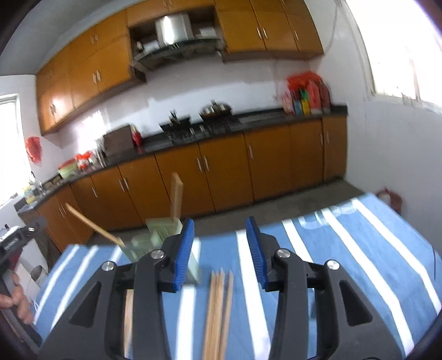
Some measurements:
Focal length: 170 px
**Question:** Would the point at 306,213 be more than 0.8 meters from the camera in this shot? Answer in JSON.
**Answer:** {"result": true}

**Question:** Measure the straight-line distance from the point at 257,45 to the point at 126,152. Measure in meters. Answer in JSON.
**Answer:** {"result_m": 1.70}

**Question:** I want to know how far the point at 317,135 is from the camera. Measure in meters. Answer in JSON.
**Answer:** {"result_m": 1.38}

